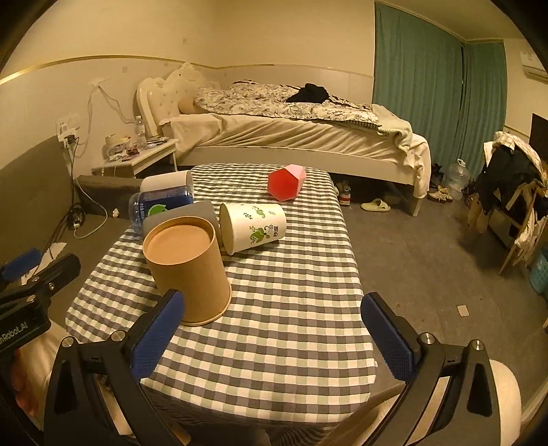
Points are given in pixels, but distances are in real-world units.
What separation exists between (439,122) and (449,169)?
940mm

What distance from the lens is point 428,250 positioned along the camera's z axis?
42.32 inches

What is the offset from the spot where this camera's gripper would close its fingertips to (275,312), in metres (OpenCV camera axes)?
(0.001, 0.053, 0.092)

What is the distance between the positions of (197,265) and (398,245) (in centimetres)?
124.7

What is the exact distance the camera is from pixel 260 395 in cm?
14.5

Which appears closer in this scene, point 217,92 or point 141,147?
point 141,147

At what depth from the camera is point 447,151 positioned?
88.79 inches

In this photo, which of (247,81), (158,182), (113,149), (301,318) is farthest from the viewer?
(247,81)

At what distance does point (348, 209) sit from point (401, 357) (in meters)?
1.455

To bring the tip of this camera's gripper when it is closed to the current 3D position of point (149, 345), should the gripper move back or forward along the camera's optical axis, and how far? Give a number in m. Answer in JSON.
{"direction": "back", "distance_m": 0.065}

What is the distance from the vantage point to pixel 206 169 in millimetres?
565

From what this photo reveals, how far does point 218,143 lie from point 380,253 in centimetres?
121.7

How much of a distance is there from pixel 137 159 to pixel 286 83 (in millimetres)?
2181

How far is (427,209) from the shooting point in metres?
1.516

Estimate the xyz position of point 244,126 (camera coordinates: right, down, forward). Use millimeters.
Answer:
(-191, -671, 1233)

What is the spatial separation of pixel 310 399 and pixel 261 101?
185.4cm

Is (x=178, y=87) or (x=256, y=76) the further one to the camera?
(x=256, y=76)

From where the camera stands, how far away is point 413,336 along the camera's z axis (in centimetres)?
6.4

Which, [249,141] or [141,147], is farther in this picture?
[249,141]

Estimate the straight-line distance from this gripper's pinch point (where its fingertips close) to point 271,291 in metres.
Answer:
0.121

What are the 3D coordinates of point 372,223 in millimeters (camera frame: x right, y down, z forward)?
(651, -47, 1293)

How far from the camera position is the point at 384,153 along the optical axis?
1190 millimetres

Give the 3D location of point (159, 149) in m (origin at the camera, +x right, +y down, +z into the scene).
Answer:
(-0.668, -0.470, 1.036)

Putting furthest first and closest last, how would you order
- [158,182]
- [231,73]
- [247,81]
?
[231,73]
[247,81]
[158,182]

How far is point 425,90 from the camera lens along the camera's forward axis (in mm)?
1881

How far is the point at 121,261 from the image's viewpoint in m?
0.264

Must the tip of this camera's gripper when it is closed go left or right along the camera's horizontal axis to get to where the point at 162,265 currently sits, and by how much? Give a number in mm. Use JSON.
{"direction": "left", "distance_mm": 94}
